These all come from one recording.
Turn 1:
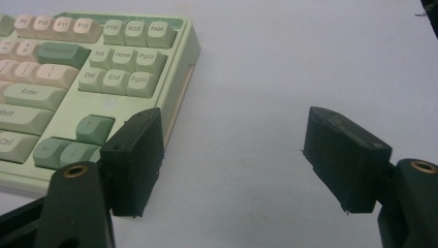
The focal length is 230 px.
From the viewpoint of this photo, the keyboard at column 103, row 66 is 16.3cm away.
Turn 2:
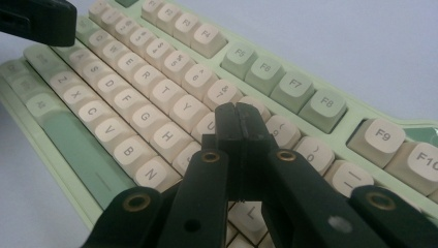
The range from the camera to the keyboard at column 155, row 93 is 13.3cm.
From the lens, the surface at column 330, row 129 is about 11.4cm away.
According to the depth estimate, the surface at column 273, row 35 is 19.7cm from the camera.
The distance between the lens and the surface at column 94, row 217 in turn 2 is 10.9cm.
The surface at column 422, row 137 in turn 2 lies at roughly 10.7cm from the camera.
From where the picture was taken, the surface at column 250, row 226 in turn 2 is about 9.4cm away.
